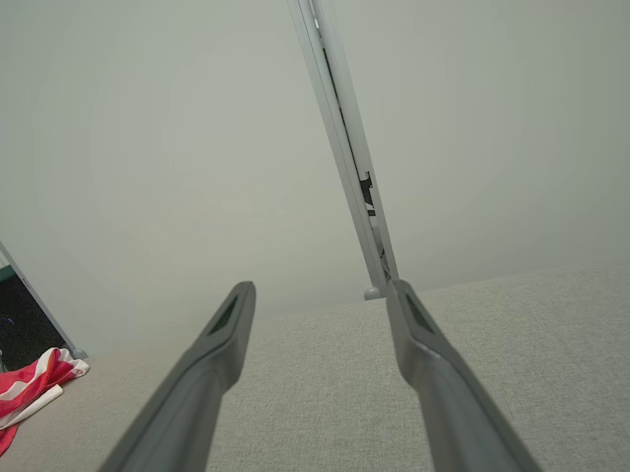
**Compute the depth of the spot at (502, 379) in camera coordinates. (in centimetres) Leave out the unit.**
25.6

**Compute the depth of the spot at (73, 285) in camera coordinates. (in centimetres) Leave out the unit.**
91.0

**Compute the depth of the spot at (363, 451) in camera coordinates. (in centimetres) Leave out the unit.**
23.2

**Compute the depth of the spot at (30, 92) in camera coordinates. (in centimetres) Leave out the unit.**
73.7

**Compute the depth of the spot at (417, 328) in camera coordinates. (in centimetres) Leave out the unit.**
8.3

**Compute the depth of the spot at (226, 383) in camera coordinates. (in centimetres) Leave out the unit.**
7.9

